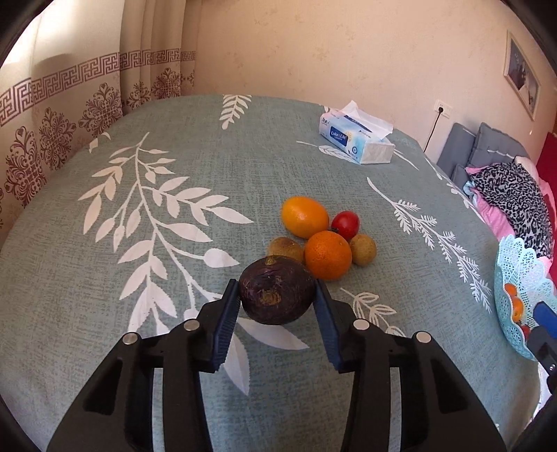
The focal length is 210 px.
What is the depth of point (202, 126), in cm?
34.1
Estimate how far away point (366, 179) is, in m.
0.292
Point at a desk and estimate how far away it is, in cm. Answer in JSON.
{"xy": [104, 278], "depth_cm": 13.2}
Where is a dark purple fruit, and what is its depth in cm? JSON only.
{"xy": [276, 290], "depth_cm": 10.6}
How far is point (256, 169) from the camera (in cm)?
26.2
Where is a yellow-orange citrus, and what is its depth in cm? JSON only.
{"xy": [304, 217], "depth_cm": 18.3}
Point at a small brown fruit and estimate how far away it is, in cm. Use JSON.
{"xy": [285, 248], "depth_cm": 16.1}
